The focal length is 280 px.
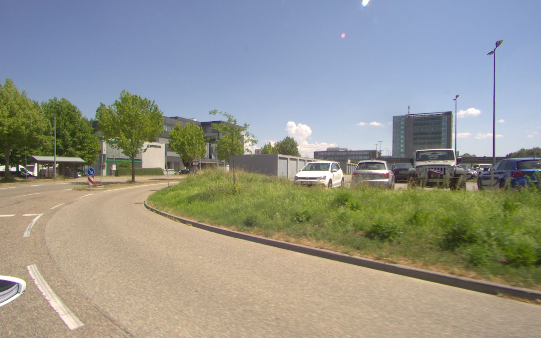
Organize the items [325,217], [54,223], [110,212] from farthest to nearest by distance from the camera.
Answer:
[110,212] > [54,223] > [325,217]

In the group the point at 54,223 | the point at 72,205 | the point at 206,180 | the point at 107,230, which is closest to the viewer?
the point at 107,230

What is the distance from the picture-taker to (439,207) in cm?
759

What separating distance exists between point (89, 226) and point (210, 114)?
6571 millimetres

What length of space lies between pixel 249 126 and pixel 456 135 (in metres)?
35.3

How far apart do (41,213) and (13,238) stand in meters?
4.98

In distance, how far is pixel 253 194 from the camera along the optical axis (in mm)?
10867

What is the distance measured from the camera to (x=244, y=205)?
9.58 metres

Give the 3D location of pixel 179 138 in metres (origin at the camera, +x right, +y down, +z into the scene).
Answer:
(-14.23, -5.40, 42.94)

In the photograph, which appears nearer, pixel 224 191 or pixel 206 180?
pixel 224 191

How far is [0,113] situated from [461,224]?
110ft

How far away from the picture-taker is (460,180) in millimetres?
9910

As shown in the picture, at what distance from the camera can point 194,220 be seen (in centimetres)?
898

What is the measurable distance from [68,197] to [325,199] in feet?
53.6

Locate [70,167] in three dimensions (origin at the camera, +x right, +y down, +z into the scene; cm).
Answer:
(-2763, -85, 3814)

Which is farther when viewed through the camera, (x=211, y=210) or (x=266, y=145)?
(x=266, y=145)

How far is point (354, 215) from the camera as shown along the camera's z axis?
23.3 feet

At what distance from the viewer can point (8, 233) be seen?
7.22m

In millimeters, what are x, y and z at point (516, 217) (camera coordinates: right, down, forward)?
(5465, 937, 6153)

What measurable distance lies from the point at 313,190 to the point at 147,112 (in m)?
26.8

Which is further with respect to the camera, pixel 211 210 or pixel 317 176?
pixel 317 176

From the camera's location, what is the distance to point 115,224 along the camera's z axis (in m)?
8.69

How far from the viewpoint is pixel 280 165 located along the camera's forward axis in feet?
89.3
